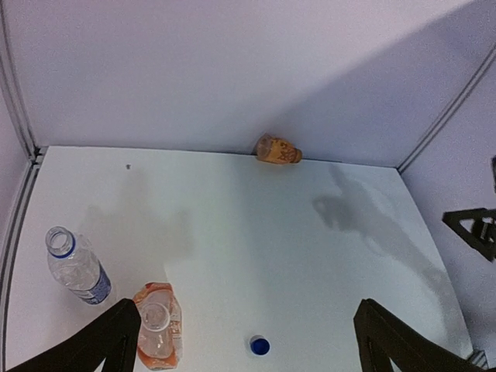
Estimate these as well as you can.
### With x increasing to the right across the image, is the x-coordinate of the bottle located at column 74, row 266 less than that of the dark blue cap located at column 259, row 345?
yes

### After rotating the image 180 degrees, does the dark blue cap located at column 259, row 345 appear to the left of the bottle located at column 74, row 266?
yes

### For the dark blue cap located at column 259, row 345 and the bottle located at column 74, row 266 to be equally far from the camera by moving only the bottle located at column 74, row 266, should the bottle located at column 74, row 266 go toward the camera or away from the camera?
away from the camera

